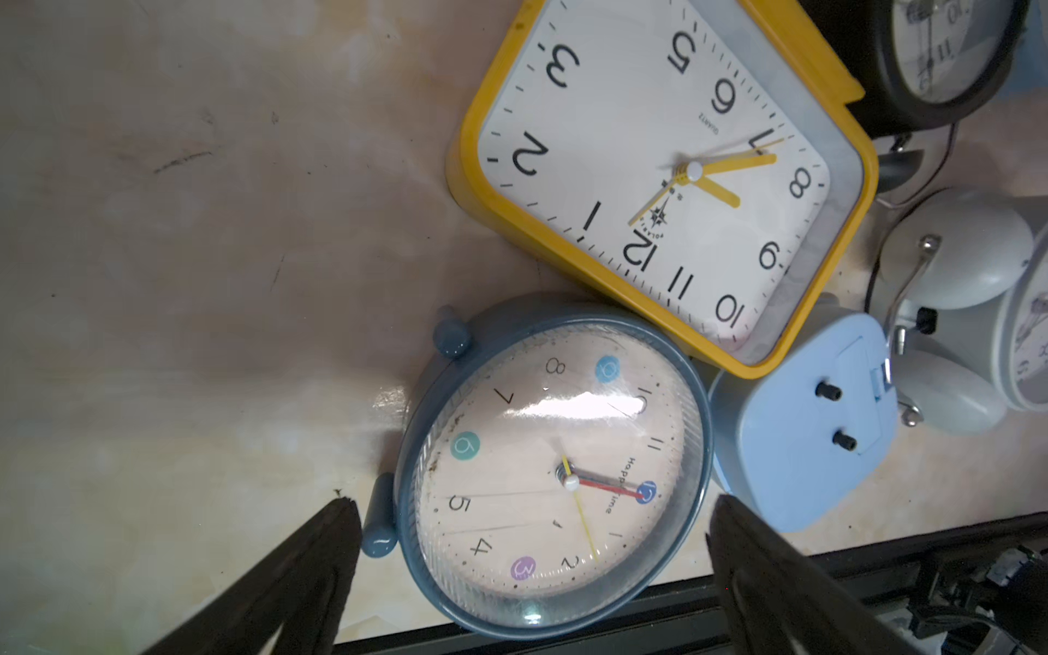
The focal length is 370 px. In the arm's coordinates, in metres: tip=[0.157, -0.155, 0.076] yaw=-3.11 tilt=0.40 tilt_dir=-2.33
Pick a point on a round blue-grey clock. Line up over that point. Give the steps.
Round blue-grey clock: pixel (536, 506)
Where the gripper would land: (499, 448)
Offset right in the picture: about 0.014 m
Offset up in the picture: about -0.025 m
Picture right, in the arm's axes = (cos(yaw), sin(yaw)) = (cos(-3.11), sin(-3.11)) = (-1.000, -0.032)
Picture up, in the arm's axes = (-sin(yaw), cos(yaw)) = (0.032, -1.000)
Move = offset right * picture right + offset up * picture up = 0.014 * (-1.000, -0.032) + (-0.025) * (0.032, -1.000) = (-0.015, 0.025) m
Target = tip + move = (0.157, -0.155) + (-0.015, 0.025) = (0.142, -0.130) m
Length of the move = sqrt((-0.015)^2 + 0.025^2) = 0.029 m
Already lined up (within 0.02 m)? 0.029 >= 0.02, so no
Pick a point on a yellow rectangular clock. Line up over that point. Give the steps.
Yellow rectangular clock: pixel (660, 151)
Where the gripper would land: (499, 448)
Offset right in the picture: about 0.058 m
Offset up in the picture: about 0.095 m
Picture right, in the arm's axes = (cos(yaw), sin(yaw)) = (cos(-3.11), sin(-3.11)) = (-1.000, -0.032)
Picture up, in the arm's axes = (-sin(yaw), cos(yaw)) = (0.032, -1.000)
Move = offset right * picture right + offset up * picture up = 0.058 * (-1.000, -0.032) + 0.095 * (0.032, -1.000) = (-0.055, -0.097) m
Target = tip + move = (0.157, -0.155) + (-0.055, -0.097) = (0.102, -0.252) m
Length of the move = sqrt((-0.055)^2 + (-0.097)^2) = 0.112 m
Already lined up (within 0.02 m)? 0.112 >= 0.02, so no
